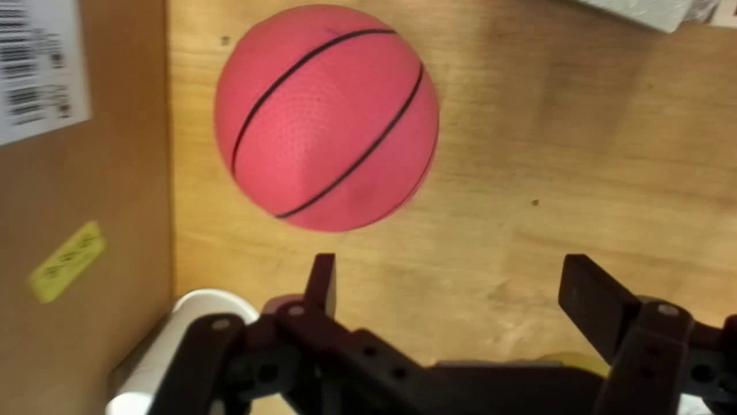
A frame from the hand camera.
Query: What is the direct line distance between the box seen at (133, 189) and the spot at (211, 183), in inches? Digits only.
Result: 2.3
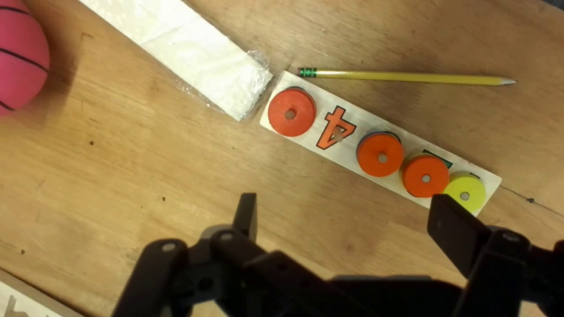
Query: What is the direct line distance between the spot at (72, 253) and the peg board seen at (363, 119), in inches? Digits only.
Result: 13.9
